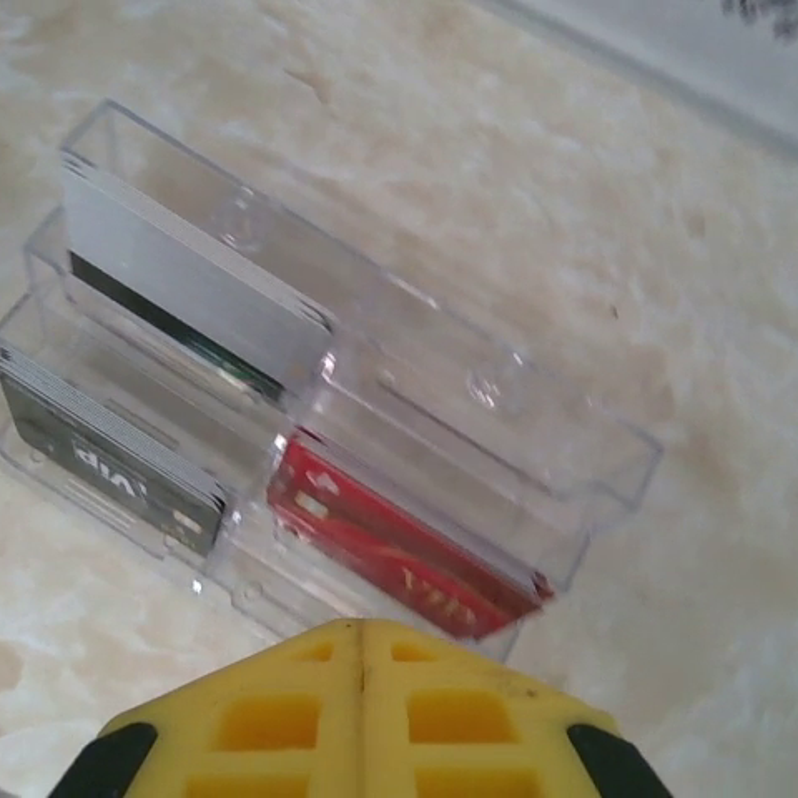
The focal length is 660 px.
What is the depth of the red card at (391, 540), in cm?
20.7
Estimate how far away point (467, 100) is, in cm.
36.1
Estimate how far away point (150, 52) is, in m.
0.330
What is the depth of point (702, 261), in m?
0.354
